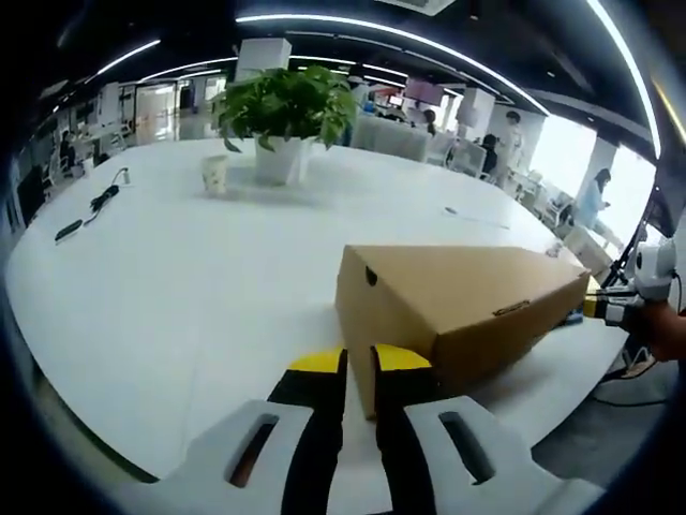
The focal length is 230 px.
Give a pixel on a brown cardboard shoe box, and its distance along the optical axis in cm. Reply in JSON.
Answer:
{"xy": [450, 306], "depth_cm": 11.9}

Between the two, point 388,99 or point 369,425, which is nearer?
point 369,425

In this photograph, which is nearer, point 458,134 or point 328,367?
point 328,367

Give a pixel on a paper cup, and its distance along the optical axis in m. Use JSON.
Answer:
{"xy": [215, 172], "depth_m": 0.410}

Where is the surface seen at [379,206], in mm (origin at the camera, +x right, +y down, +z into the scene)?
(67, -103, 539)

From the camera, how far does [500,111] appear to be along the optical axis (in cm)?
415.8

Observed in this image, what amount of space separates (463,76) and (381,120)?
17.695 ft

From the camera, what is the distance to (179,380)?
0.149 metres

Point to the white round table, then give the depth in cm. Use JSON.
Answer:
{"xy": [161, 300], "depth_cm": 21.2}

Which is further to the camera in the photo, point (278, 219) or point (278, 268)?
point (278, 219)

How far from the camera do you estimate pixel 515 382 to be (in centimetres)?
20.6

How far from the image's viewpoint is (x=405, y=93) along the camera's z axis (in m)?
2.758

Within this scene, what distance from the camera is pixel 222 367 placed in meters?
0.179

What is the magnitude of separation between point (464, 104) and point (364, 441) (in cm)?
415.9

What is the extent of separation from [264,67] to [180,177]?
504.2cm

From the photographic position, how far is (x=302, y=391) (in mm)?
71

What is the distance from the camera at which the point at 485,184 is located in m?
1.132

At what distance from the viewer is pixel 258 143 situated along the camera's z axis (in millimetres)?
428

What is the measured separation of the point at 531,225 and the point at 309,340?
3.222ft

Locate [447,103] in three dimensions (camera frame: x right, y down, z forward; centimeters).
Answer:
(241.3, -369.6, 452.9)

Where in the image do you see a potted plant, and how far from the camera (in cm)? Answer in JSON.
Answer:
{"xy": [284, 107], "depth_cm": 39.1}
